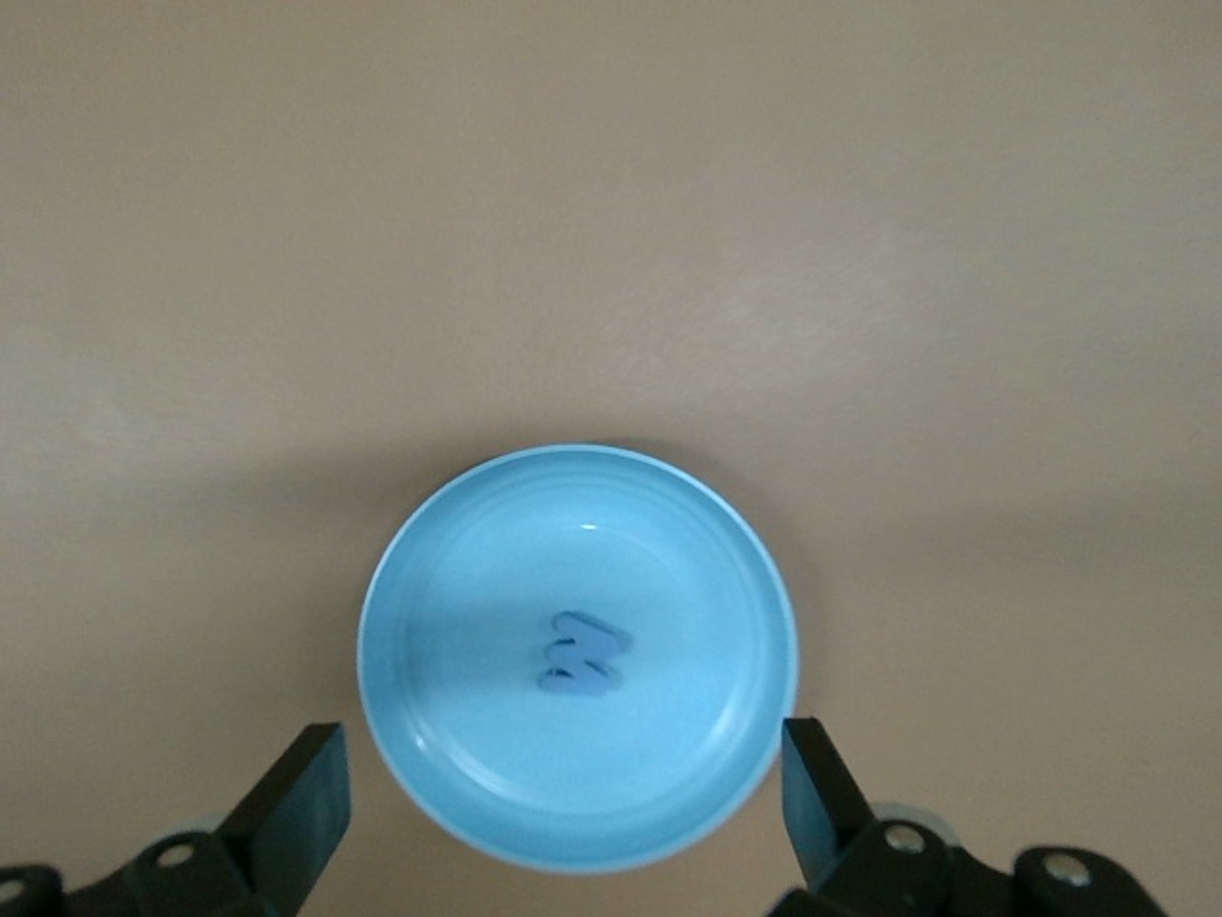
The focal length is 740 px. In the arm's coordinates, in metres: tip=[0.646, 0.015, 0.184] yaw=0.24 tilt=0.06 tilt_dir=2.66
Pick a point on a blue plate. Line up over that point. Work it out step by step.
Blue plate: at (579, 644)
Where the gripper would land: (605, 559)
Error right in the image: about -0.012 m
Error up in the image: about -0.040 m
Image right, in the arm's axes = (cos(yaw), sin(yaw)) = (cos(0.24), sin(0.24)) = (0.971, 0.238)
Image up, in the arm's axes = (-sin(yaw), cos(yaw)) = (-0.238, 0.971)
Move = error right * image right + error up * image up = -0.012 * (0.971, 0.238) + (-0.040) * (-0.238, 0.971) = (-0.002, -0.042) m
Goal = tip + move = (0.646, 0.015) + (-0.002, -0.042) = (0.644, -0.027) m
Length of the move = sqrt((-0.002)^2 + (-0.042)^2) = 0.042 m
Lined up before the move (within 0.02 m)? 0.042 >= 0.02, so no
